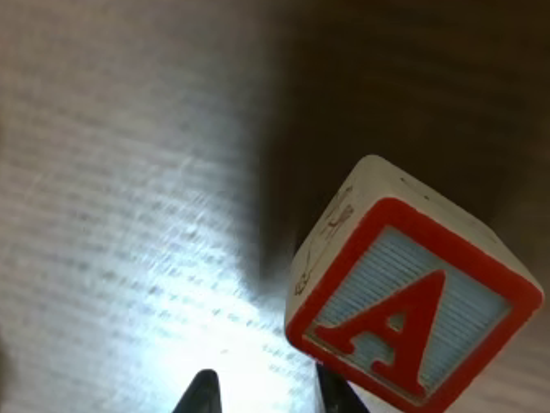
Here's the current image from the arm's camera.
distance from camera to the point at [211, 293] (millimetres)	115
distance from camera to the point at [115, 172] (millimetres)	109
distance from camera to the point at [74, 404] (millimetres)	127
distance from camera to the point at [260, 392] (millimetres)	121
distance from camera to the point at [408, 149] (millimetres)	102
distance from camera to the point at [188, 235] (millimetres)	111
